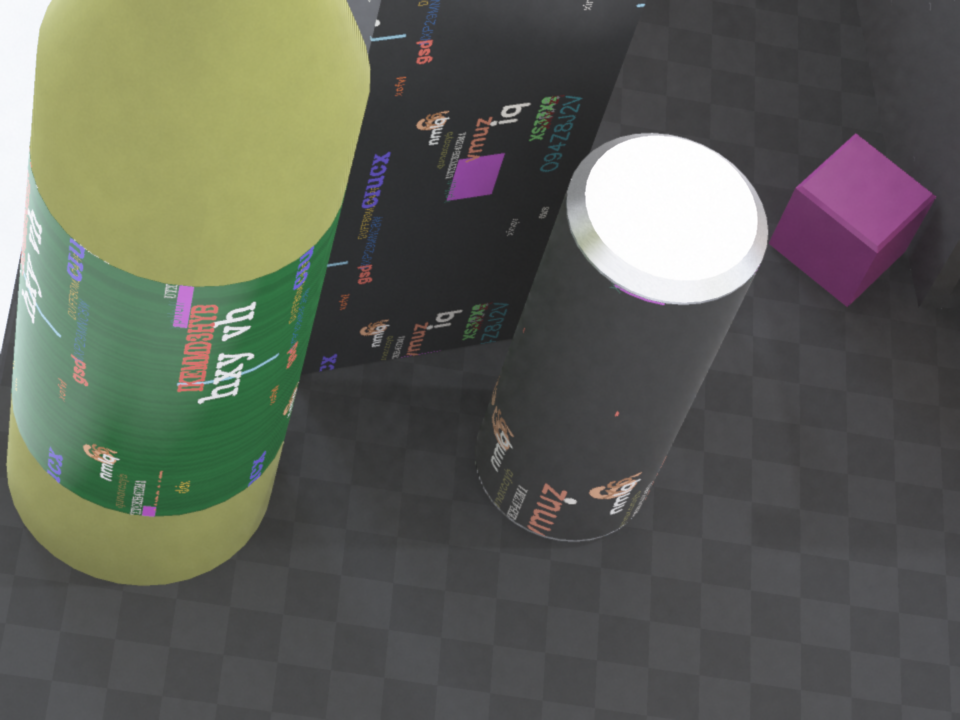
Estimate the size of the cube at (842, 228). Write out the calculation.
Actual size: about 4.4 cm
Opposite edges: (806, 273), (894, 165)
Size in pixels = sqrt((894 - 806)^2 + (273 - 165)^2) = 139 px
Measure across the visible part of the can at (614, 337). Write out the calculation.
Actual size: about 5.2 cm
Opposite edges: (525, 305), (707, 371)
Size in pixels = sqrt((707 - 525)^2 + (371 - 305)^2) = 194 px
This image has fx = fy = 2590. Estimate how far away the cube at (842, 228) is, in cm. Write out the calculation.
Depth = focal length * actual size / size in pixels = 2590 * 4.4 / 139 = 82.0 cm
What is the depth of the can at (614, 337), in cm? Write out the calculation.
Depth = focal length * actual size / size in pixels = 2590 * 5.2 / 194 = 69.4 cm
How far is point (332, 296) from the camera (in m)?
0.737
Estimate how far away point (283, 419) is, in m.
0.689
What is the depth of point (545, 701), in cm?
72.7
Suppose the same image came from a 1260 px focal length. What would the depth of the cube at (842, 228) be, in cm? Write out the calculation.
Depth = focal length * actual size / size in pixels = 1260 * 4.4 / 139 = 39.9 cm
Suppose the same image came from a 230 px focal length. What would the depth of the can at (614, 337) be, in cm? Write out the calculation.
Depth = focal length * actual size / size in pixels = 230 * 5.2 / 194 = 6.2 cm
